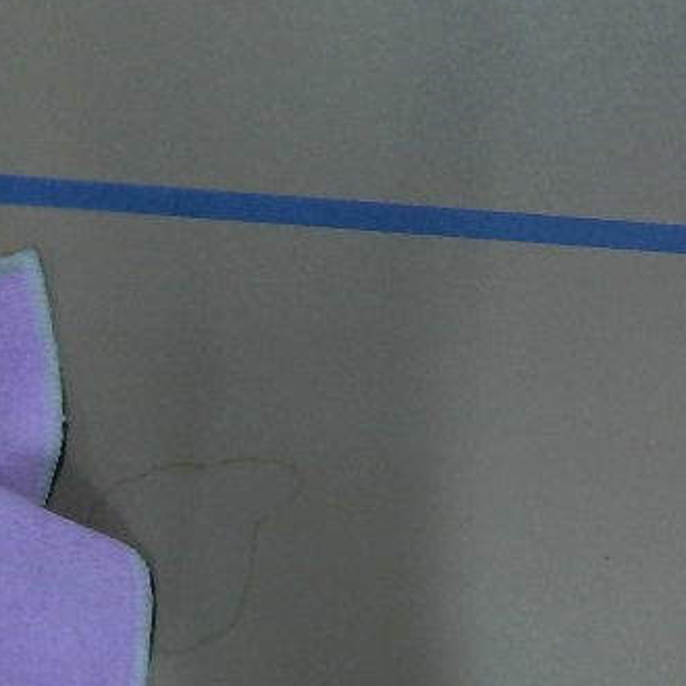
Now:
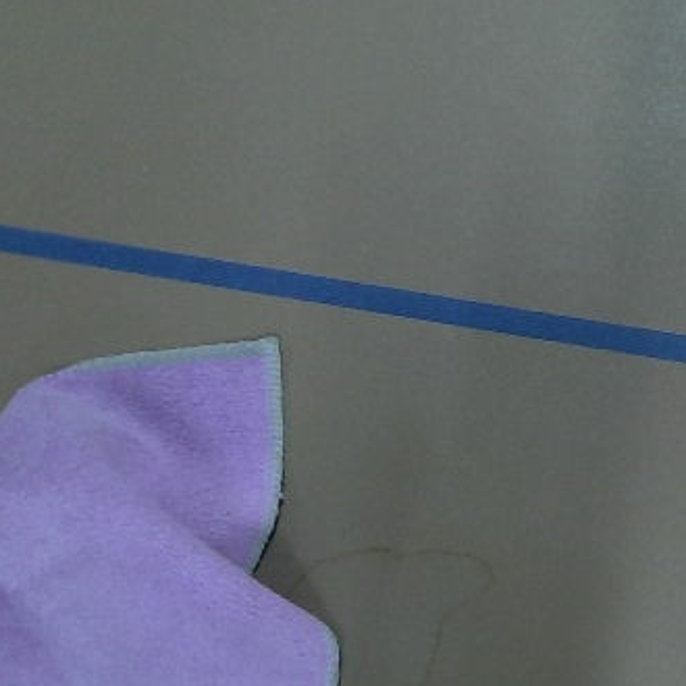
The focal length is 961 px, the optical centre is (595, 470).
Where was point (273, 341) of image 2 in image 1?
[31, 255]
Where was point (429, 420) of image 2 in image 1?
[213, 324]
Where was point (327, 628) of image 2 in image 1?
[133, 551]
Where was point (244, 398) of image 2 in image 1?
[8, 318]
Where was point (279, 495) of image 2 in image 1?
[62, 418]
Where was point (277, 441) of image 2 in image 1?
[52, 362]
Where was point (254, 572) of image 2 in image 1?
[46, 502]
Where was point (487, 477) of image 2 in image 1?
[283, 377]
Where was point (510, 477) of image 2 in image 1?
[307, 374]
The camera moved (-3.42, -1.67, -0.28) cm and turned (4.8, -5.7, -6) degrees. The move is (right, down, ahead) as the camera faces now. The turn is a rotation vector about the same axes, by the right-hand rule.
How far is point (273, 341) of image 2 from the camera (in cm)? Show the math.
In image 1: (31, 255)
Lens distortion: small
Without the rotation = (31, 255) rotated by (-4.8, 5.7, 6) degrees = (180, 298)
Parallax in x = 180 - 273 = -93 px
Pixels from centre = 180 - 595 = -415 px
Depth = (focal length * move right - pixels from centre * move ahead) / parallax = (961 * (-3.42) - (-415) * (-0.28)) / (-93) = (-3286.62 - 116.2) / (-93) = -3402.82 / (-93) = 36.6 cm
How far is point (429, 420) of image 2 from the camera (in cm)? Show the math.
In image 1: (213, 324)
Lens distortion: small
Without the rotation = (213, 324) rotated by (-4.8, 5.7, 6) degrees = (335, 376)
Parallax in x = 335 - 429 = -94 px
Pixels from centre = 335 - 595 = -260 px
Depth = (focal length * move right - pixels from centre * move ahead) / parallax = (961 * (-3.42) - (-260) * (-0.28)) / (-94) = (-3286.62 - 72.8) / (-94) = -3359.42 / (-94) = 35.7 cm
